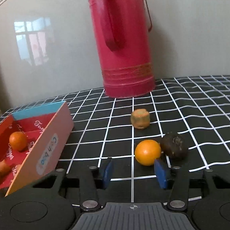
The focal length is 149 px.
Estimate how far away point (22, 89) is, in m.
0.491
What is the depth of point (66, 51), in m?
0.429
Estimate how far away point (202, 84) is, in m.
0.395
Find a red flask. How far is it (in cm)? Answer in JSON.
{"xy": [124, 48], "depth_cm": 30.6}
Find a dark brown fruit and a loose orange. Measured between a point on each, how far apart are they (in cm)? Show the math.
Dark brown fruit: pixel (174, 148), depth ≈ 17.2 cm
Loose orange: pixel (147, 152), depth ≈ 16.8 cm
Gap in the image plane ≈ 3.4 cm
Depth gap = 17.2 - 16.8 = 0.4 cm
Straight-line distance = sqrt(gap in the image plane^2 + depth gap^2) = sqrt(3.4^2 + 0.4^2) = 3.4 cm
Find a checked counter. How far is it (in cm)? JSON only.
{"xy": [223, 127], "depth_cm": 22.0}
